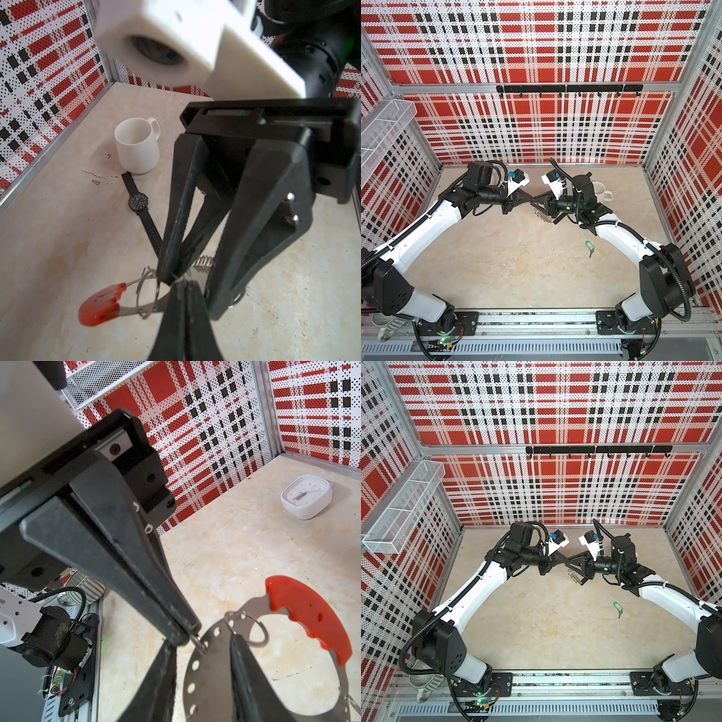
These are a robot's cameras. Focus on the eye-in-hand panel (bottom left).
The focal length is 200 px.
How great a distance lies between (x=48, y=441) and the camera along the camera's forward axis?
0.331 feet

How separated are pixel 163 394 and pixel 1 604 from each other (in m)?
0.571

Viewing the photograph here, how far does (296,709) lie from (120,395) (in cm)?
69.9

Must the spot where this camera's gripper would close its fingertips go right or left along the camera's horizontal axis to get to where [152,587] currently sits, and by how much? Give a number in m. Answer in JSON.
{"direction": "left", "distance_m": 0.021}

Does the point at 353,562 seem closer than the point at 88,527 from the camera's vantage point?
No

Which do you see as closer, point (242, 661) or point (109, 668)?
point (242, 661)

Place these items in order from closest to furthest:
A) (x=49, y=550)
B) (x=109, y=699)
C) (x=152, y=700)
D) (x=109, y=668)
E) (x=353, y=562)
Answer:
(x=152, y=700), (x=49, y=550), (x=353, y=562), (x=109, y=699), (x=109, y=668)

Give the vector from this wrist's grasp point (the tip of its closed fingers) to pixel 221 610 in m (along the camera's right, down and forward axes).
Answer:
(0.075, 0.079, 0.300)

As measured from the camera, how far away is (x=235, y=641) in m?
0.085

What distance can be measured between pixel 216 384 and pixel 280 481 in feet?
1.077

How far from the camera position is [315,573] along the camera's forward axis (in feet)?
1.127

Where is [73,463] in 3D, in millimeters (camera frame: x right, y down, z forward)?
(-47, -33, 95)

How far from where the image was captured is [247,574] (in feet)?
1.369

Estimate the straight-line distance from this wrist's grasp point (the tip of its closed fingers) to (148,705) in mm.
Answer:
39

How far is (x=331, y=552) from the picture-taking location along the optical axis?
35.3cm

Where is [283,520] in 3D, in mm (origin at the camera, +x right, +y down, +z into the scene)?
(251, -47, 461)

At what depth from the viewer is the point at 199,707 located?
9.1cm

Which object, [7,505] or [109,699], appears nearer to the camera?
[7,505]

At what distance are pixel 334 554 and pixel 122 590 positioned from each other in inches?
15.97

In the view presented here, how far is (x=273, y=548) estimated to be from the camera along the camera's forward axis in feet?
1.396

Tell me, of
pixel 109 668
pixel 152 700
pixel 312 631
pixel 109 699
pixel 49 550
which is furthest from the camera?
pixel 109 668

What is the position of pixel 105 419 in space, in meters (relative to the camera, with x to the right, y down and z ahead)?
(-0.038, -0.059, 0.109)

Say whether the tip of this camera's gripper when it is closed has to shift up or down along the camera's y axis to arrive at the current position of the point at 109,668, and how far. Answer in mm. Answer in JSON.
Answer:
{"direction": "down", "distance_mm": 199}

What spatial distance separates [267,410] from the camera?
62.8 centimetres

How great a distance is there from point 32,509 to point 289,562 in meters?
0.410

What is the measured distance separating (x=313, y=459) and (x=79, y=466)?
27.37 inches

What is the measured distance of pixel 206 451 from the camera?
0.665 m
